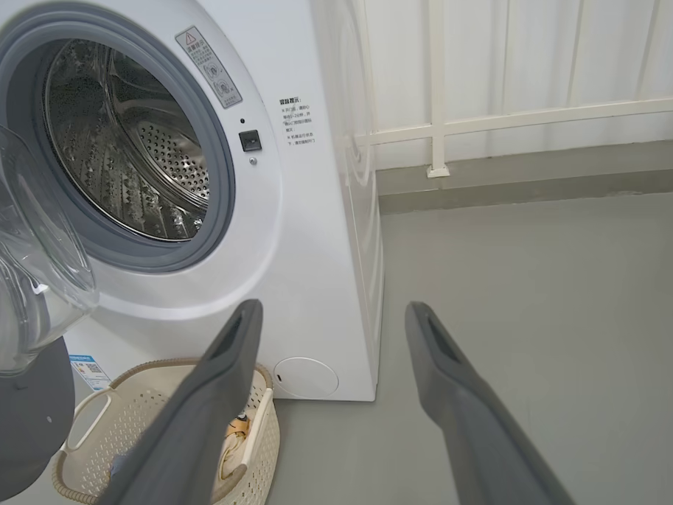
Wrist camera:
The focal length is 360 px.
The distance from the camera to the point at [626, 38] is 933 mm.
The distance from the camera to the point at [531, 405] comes out to 557 mm.
From the look of it, the point at [591, 479] is 457 mm from the camera.
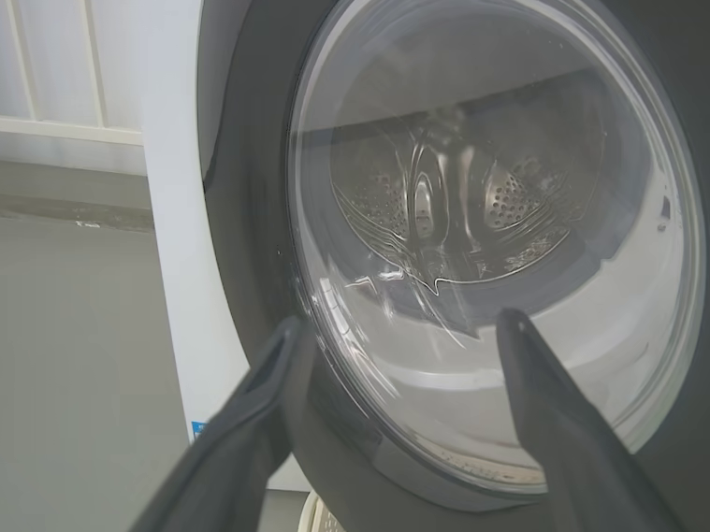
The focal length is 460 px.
The distance from the camera to the point at [22, 107] is 1246 mm.
The distance from the camera to the point at [138, 399] comes out to 771 mm.
From the look of it, the point at [27, 384] is 788 mm from the camera.
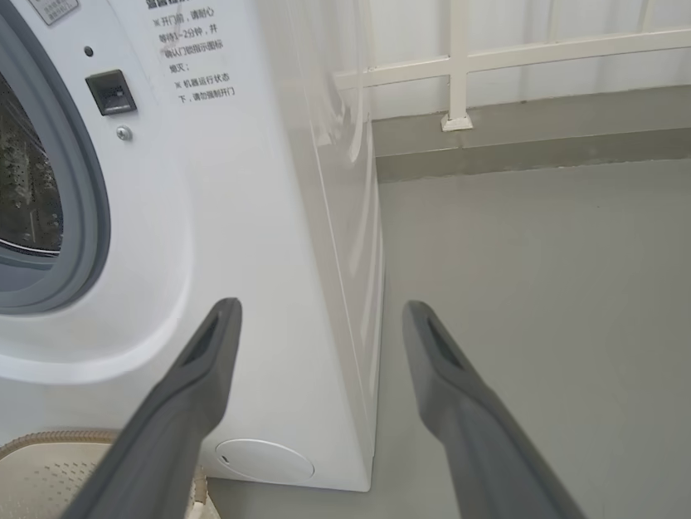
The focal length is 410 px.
The distance from the camera to the point at [494, 297] is 661 mm.
The distance from the camera to the point at [109, 158] comes out to 226 mm.
From the look of it, the point at [219, 102] is 179 mm from the camera.
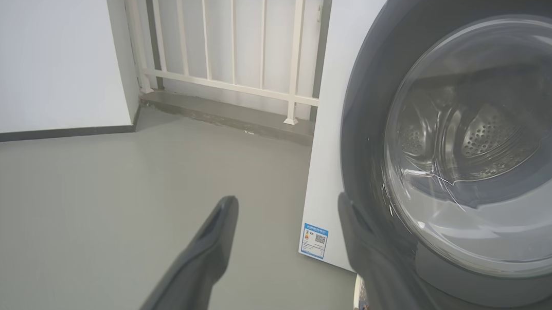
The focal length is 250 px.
The distance from the camera to the point at [538, 275] is 442 mm.
The distance from the camera to the point at [155, 39] comes out to 1576 mm.
From the look of it, the point at [519, 100] is 395 mm from the camera.
